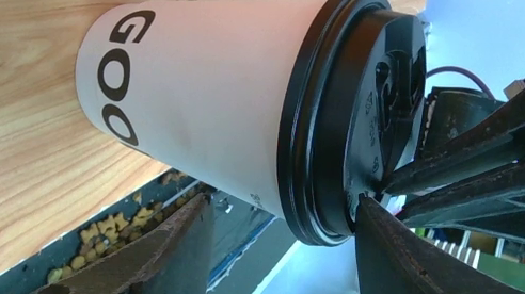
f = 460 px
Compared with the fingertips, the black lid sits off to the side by 18 millimetres right.
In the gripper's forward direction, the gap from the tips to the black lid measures 5 millimetres.
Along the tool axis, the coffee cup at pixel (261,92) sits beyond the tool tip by 16 millimetres.
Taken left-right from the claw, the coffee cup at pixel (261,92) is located 6 millimetres left.
